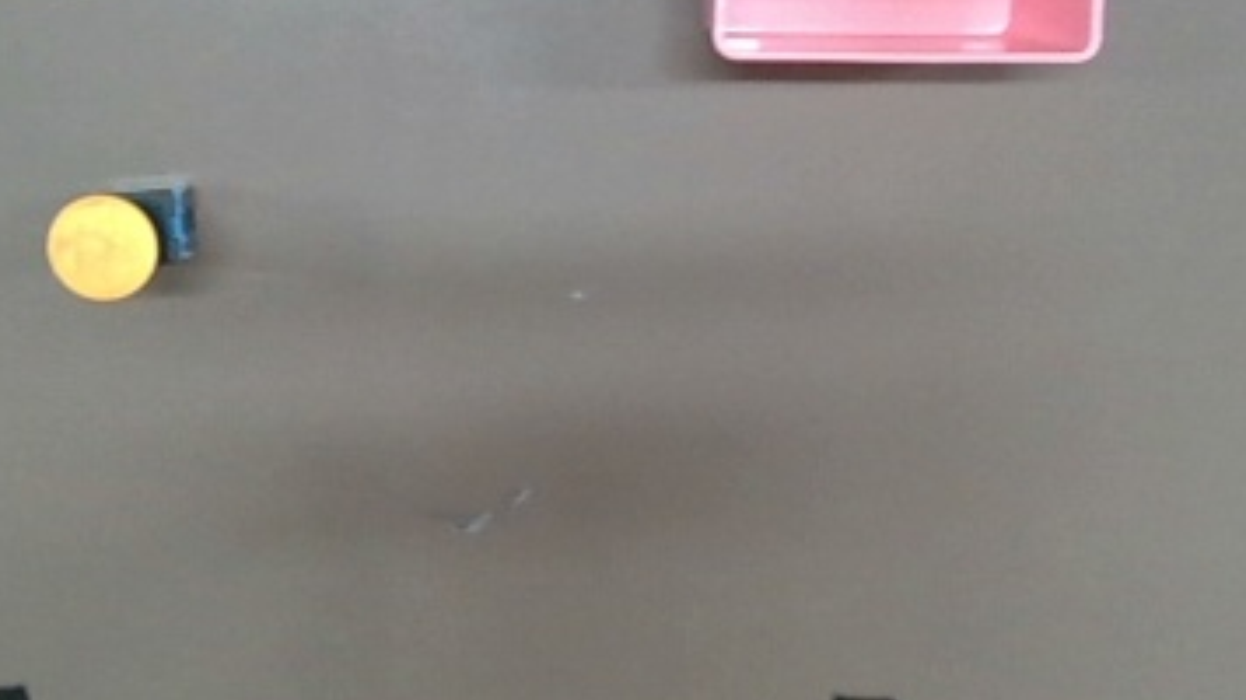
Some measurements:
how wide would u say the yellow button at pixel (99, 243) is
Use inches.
1.6

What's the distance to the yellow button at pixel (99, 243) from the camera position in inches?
19.1

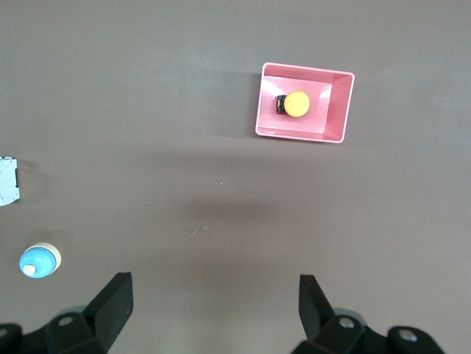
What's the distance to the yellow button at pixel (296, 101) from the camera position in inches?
16.9

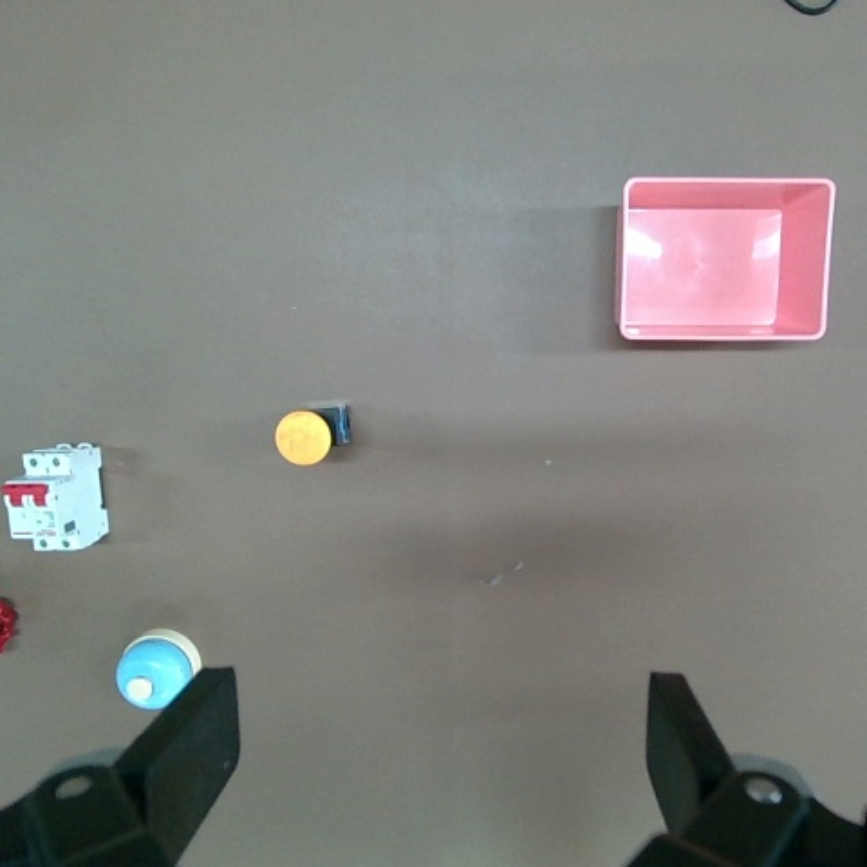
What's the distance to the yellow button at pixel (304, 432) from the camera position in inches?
19.2

